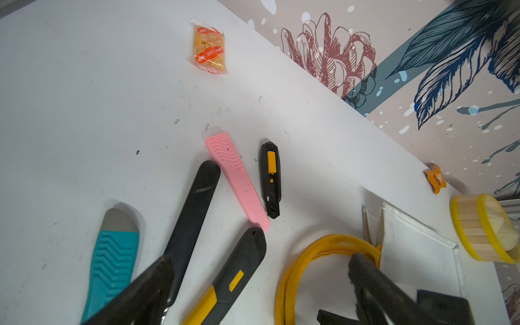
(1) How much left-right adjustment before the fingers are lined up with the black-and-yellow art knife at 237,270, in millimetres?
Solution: 24 millimetres left
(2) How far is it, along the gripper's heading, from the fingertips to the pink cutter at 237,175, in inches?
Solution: roughly 6 inches
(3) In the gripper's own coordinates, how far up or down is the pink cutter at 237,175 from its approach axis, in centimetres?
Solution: 4 centimetres down
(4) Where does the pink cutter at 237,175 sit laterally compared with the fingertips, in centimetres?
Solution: 3 centimetres left
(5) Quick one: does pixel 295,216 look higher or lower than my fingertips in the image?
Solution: higher
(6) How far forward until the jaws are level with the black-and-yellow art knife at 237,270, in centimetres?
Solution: roughly 7 centimetres
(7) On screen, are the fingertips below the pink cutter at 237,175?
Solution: yes
